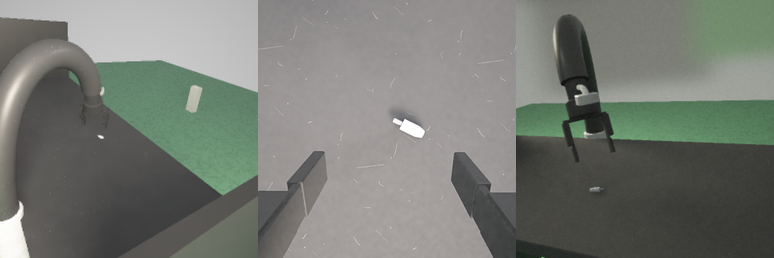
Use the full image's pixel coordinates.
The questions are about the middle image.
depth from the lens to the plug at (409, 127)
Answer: 20.5 centimeters
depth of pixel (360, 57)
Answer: 22.5 centimeters
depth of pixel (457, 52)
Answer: 22.1 centimeters
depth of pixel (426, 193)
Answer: 21.2 centimeters
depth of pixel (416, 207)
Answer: 21.2 centimeters
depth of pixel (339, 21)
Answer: 22.8 centimeters
